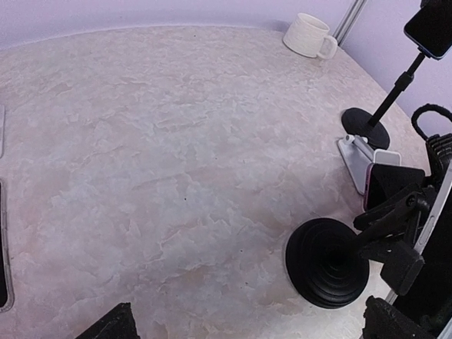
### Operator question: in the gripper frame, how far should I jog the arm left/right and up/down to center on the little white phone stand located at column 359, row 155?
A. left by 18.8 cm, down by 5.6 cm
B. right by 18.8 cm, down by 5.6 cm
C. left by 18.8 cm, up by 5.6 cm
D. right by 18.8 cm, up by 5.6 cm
B.

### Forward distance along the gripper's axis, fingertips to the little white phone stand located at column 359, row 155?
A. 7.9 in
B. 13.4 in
B.

